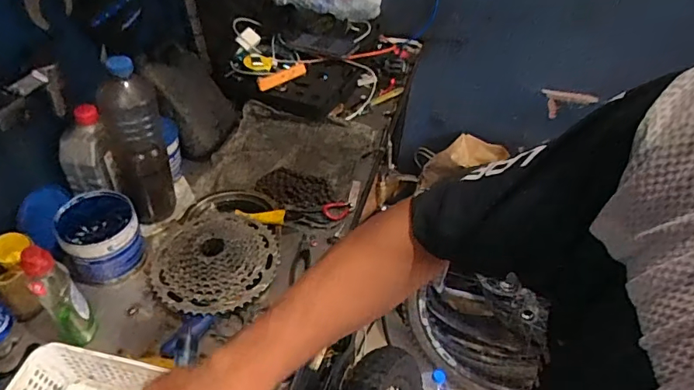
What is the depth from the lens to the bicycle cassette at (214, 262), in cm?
70.1
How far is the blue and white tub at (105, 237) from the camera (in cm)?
69.7
